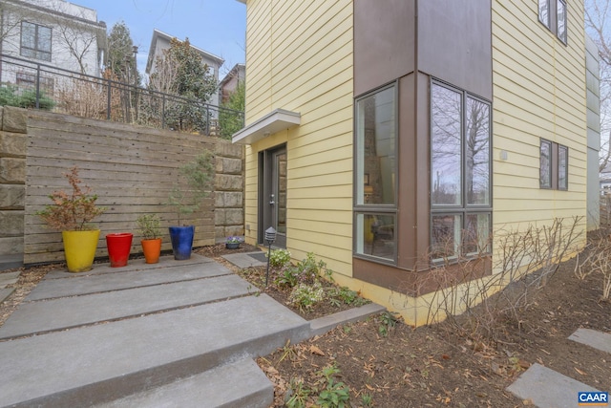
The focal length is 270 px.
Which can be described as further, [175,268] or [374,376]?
[175,268]

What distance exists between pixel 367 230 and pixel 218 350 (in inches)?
83.5

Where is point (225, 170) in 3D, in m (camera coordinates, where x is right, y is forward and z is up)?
(-1.98, 6.74, 0.83)

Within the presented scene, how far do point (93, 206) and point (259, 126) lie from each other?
3.00 m

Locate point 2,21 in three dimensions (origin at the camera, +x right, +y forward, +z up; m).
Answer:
(-9.60, 8.57, 5.77)

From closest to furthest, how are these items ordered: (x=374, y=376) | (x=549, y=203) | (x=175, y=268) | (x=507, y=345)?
(x=374, y=376)
(x=507, y=345)
(x=175, y=268)
(x=549, y=203)

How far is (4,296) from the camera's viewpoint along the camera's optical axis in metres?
3.01

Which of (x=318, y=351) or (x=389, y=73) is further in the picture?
(x=389, y=73)

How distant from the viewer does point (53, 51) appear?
11.4 meters

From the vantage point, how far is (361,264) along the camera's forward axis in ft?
11.3

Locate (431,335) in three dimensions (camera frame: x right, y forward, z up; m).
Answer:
(1.28, 2.74, -1.33)

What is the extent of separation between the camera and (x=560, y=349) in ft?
8.70

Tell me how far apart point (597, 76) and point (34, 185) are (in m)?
12.8

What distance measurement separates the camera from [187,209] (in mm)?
5035

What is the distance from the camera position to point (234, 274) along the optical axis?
4066mm

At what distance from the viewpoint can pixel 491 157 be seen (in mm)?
3824

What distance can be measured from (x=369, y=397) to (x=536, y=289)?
232 centimetres

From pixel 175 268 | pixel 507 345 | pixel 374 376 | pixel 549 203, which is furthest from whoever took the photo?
pixel 549 203

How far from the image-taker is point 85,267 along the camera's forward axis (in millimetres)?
4117

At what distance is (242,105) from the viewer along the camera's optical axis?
10.0 metres

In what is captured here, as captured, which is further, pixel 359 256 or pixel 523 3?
pixel 523 3

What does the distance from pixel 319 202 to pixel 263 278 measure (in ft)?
4.66

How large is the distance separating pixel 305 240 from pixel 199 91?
807 centimetres
